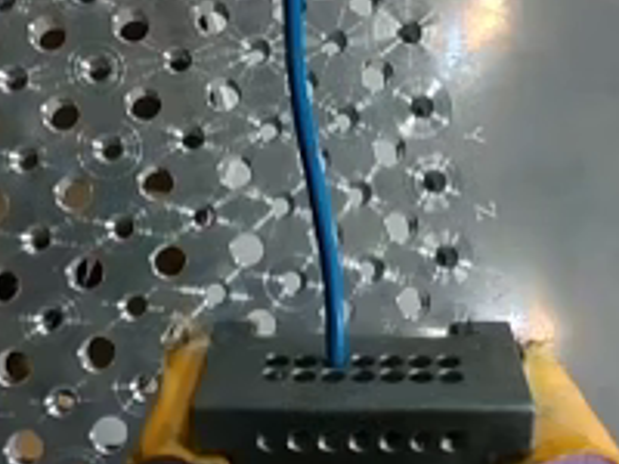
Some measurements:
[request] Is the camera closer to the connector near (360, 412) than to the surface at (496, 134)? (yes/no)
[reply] yes
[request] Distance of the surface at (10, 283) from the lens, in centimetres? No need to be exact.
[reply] 23 centimetres
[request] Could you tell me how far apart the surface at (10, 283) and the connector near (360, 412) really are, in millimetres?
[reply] 148 millimetres
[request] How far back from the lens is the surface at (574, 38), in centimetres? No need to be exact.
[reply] 25 centimetres
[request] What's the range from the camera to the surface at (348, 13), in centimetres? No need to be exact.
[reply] 24 centimetres
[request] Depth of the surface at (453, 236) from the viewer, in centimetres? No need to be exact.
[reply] 24 centimetres
